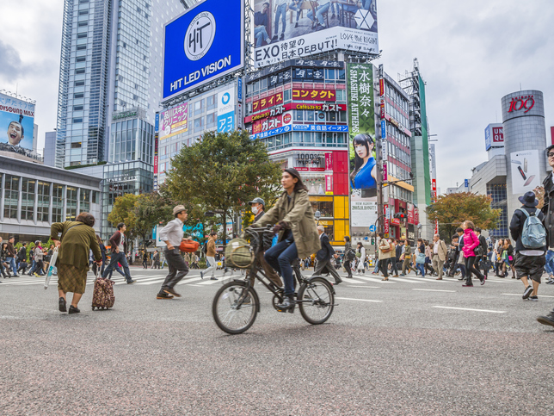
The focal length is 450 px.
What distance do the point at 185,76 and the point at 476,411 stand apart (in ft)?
207

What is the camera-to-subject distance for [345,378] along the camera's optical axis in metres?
2.79

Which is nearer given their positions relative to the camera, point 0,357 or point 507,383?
point 507,383

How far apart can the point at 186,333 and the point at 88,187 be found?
70029 mm

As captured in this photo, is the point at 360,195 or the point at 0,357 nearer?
the point at 0,357

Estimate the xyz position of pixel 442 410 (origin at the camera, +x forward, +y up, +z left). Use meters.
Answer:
(2.23, -1.01, -0.83)

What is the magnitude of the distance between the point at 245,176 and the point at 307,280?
21178 mm

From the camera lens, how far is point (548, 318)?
438 cm

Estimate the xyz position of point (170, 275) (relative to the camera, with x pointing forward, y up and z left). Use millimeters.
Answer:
(8683, -1309, 2074)

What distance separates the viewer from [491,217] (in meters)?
56.8

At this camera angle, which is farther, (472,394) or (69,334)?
(69,334)

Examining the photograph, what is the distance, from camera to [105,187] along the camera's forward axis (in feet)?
255

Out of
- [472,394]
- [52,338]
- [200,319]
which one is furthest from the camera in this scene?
[200,319]

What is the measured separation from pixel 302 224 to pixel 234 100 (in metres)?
53.5

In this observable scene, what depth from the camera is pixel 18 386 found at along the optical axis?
2.65m

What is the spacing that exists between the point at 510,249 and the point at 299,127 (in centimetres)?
3584

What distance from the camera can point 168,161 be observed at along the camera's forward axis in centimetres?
6447

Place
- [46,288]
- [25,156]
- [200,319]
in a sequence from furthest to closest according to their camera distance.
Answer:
1. [25,156]
2. [46,288]
3. [200,319]

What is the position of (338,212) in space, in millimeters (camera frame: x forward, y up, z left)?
(50573, -487, -6968)

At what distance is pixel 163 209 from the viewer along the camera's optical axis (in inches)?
1709

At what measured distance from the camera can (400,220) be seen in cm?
5756

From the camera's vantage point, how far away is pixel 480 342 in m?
3.92

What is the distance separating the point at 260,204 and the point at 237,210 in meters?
18.5
